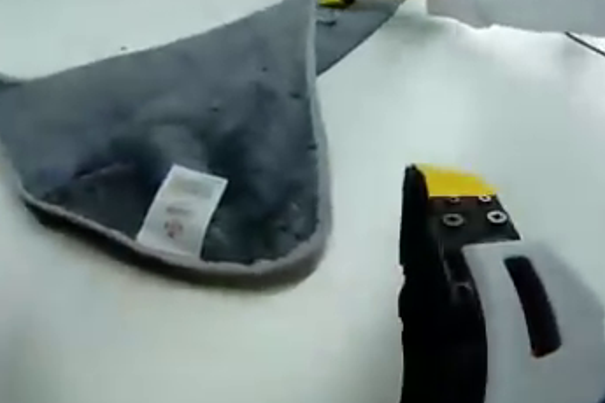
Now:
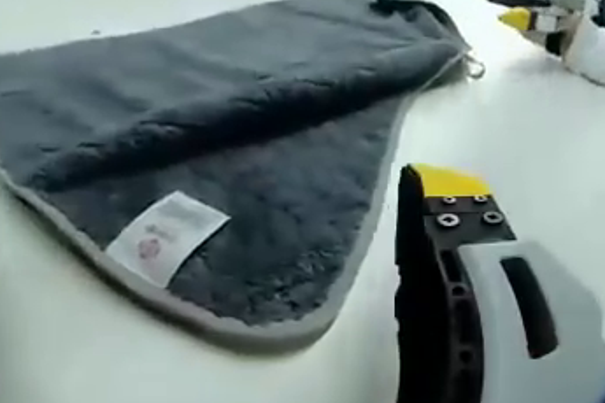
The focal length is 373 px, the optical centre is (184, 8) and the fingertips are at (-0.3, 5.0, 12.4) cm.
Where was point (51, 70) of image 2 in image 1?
[79, 88]
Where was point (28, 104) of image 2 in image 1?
[58, 126]
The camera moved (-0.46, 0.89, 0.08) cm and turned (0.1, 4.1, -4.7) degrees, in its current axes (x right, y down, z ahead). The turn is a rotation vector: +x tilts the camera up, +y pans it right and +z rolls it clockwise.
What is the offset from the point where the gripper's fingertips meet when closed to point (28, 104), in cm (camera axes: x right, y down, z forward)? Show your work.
Same point in image 1: (58, 126)
Lens distortion: too large to triangulate
Estimated depth ≈ 22.7 cm
Right of the camera ≈ -10.4 cm
Down from the camera ≈ 6.3 cm
From the fingertips = (right, down, depth) − fingertips = (-10.4, 6.3, 22.7) − (-0.3, 5.0, 12.4) = (-10.1, 1.3, 10.3) cm
If I closed now, would that point be between the fingertips? no
